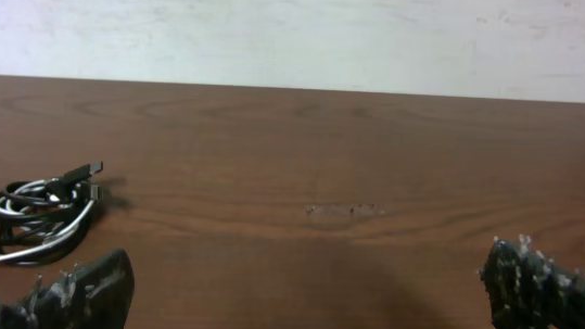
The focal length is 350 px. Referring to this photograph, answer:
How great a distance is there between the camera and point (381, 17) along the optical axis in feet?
1.742

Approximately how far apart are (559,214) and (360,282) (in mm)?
243

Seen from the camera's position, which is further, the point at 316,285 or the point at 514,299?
the point at 316,285

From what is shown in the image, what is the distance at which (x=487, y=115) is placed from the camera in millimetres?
551

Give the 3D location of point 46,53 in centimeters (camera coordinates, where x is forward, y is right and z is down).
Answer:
(58.5, -41.1, -18.5)

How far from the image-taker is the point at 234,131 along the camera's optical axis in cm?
48.2

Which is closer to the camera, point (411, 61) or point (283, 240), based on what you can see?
point (283, 240)

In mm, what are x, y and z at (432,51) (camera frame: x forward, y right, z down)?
(557, 226, -182)

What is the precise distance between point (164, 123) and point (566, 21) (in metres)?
0.623

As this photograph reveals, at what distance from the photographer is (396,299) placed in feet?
0.916

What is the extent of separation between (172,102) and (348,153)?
0.945 ft

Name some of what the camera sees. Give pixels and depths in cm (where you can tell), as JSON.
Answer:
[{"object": "cables", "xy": [32, 219]}, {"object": "faint scuff", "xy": [343, 211], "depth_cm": 36.0}]

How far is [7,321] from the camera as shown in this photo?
0.063 metres

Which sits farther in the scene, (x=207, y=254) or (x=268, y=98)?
(x=268, y=98)

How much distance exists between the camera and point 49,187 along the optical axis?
33.1cm

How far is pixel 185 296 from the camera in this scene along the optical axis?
27.5 cm

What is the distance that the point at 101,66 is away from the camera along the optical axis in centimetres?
59.4

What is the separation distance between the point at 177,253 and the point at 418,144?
33.0 cm
